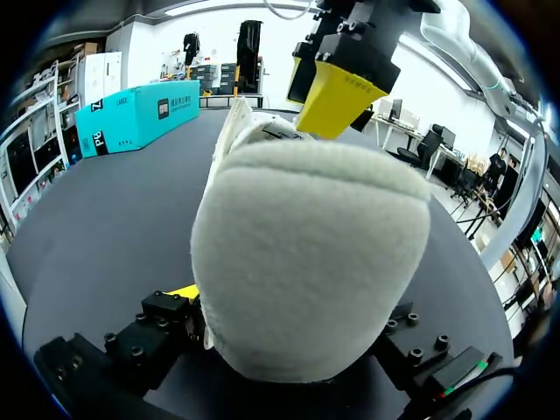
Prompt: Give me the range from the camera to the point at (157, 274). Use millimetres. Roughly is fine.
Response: 124 millimeters

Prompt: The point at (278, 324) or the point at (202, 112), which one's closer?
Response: The point at (278, 324)

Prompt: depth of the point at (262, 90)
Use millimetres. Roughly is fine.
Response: 2454 millimeters

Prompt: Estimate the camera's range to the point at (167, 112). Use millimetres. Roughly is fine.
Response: 397 millimeters

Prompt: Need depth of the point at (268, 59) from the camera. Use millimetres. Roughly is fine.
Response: 2128 millimeters

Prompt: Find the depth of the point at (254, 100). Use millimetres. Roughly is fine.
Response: 2502 millimeters

